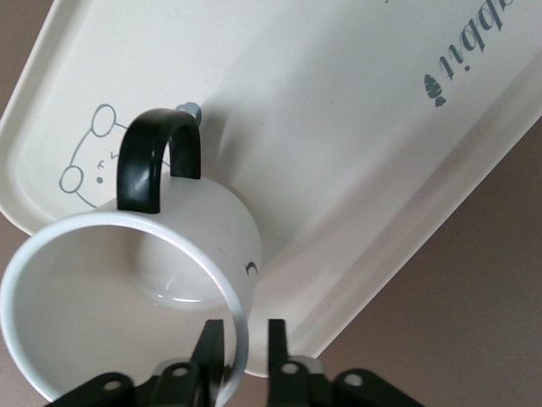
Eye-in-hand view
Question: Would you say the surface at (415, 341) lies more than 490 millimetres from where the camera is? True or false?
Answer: False.

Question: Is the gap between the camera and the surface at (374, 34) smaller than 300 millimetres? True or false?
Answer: True.

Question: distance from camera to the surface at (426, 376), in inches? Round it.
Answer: 9 inches.

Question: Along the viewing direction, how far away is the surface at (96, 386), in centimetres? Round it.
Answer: 11 centimetres.

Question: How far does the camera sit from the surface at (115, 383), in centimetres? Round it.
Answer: 11 centimetres.

